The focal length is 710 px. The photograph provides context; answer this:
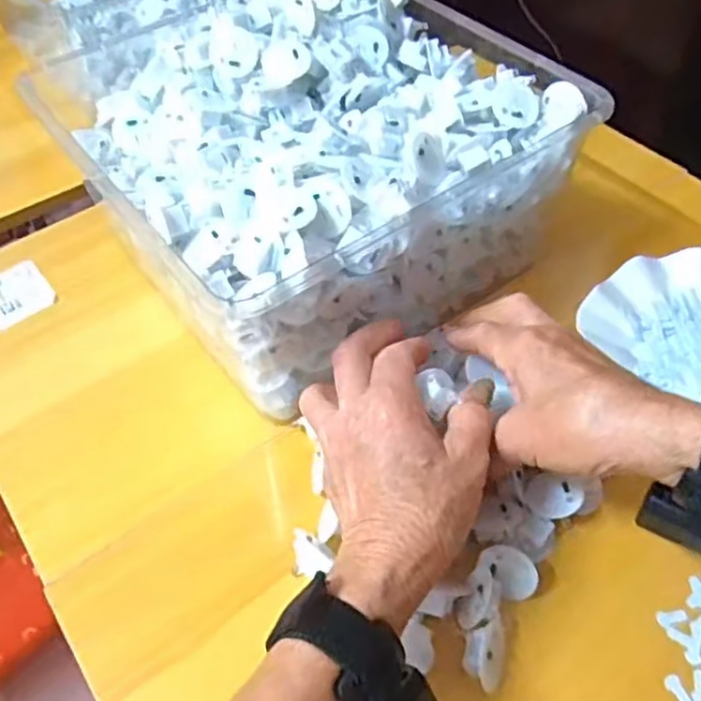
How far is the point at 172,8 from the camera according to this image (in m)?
0.788

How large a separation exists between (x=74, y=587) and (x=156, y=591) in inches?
1.81

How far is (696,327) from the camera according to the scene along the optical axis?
1.657 feet

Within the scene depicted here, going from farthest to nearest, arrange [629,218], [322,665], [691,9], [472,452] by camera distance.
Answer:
[691,9], [629,218], [472,452], [322,665]

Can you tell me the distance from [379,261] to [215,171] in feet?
0.384

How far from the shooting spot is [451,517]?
32.2cm

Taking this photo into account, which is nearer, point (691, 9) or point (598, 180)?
point (598, 180)

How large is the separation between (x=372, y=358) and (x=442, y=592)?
13.1 cm

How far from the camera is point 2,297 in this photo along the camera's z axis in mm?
554

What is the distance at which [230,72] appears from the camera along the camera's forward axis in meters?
0.493

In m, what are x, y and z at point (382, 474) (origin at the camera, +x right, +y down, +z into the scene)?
(0.015, 0.058, 0.334)

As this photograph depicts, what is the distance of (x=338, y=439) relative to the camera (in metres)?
0.359

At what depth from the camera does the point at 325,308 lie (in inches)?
15.74

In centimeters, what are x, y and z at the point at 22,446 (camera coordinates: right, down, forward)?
(-21.3, 6.2, 46.4)

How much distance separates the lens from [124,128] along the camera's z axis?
1.618 ft

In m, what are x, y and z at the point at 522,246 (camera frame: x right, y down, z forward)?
(0.130, -0.079, 0.530)

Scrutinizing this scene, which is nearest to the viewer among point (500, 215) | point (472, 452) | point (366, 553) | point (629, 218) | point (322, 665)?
point (322, 665)

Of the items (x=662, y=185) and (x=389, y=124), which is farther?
(x=662, y=185)

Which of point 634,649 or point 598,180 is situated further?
point 598,180

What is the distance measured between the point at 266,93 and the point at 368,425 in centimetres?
24.8

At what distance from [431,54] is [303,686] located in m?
0.424

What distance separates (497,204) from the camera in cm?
44.2

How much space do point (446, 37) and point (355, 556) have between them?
1.326 ft
